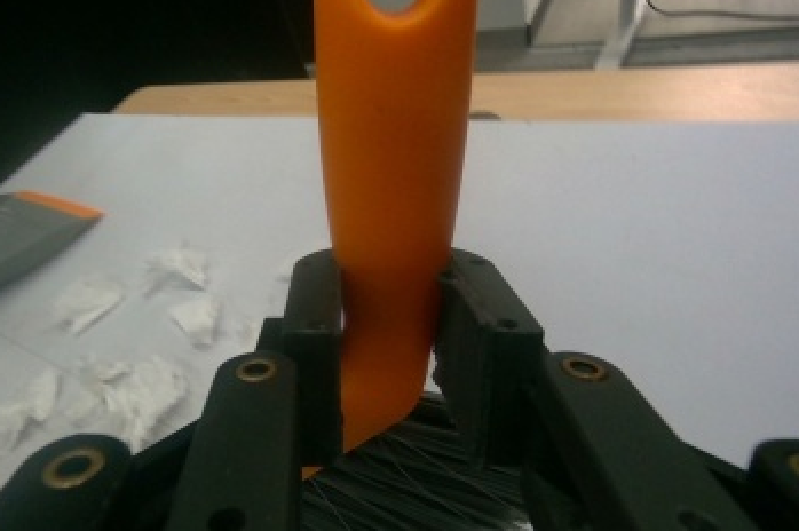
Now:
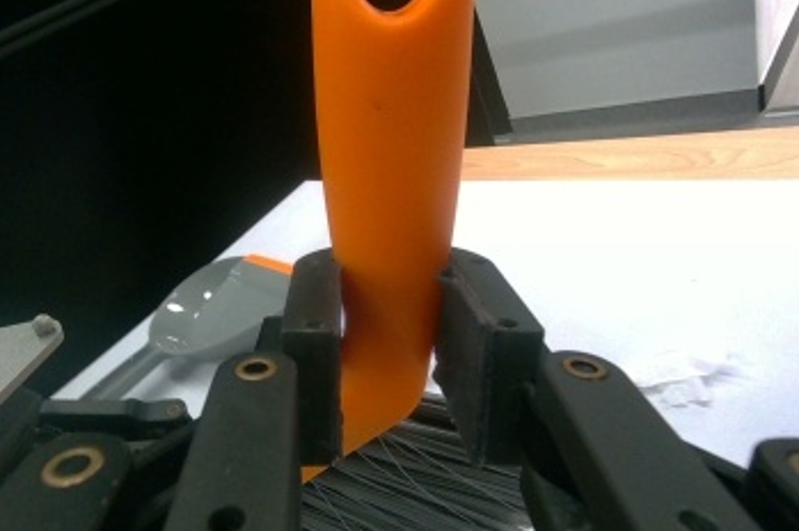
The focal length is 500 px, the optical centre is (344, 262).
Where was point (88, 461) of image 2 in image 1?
on the gripper
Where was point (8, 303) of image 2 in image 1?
out of view
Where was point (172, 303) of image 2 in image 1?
out of view
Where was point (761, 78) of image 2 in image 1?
[528, 18]
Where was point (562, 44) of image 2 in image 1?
out of view
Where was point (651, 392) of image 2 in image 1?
hidden
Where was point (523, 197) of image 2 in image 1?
[256, 132]
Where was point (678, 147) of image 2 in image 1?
hidden
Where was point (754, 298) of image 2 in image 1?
hidden
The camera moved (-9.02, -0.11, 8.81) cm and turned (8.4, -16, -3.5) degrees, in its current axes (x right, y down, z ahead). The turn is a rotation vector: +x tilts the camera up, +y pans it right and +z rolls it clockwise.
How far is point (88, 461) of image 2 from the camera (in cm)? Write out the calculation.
Match in image 1: it moves with the camera, so can't triangulate
Estimated depth ≈ 5.8 cm
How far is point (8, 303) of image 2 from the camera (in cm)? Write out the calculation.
Match in image 1: out of view, so can't triangulate
Estimated depth ≈ 65.9 cm
